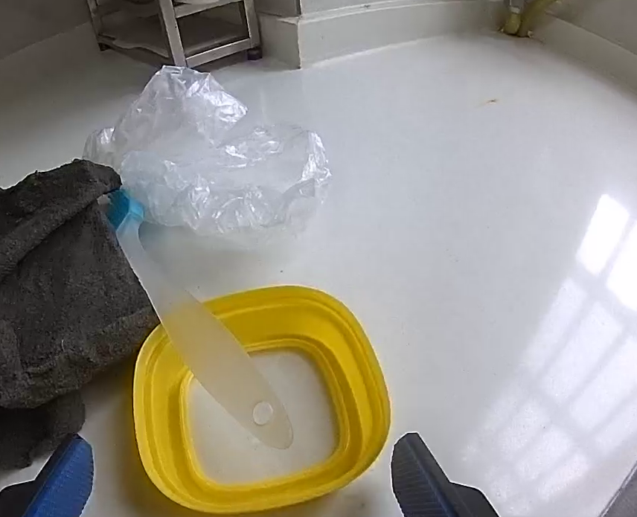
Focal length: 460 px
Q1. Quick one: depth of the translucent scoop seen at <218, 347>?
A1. 5.2 inches

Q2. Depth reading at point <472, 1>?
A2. 17.0 inches

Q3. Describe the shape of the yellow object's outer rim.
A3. Square with rounded corners

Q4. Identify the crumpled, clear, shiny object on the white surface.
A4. A plastic bag

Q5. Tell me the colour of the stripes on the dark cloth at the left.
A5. The dark cloth has no stripes; it is plain dark grey.

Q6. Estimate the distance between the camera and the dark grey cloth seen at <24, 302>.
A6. 5.3 inches

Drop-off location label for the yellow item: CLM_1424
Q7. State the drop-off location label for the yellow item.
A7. CLM_1424

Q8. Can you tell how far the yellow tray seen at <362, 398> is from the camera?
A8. 5.2 inches

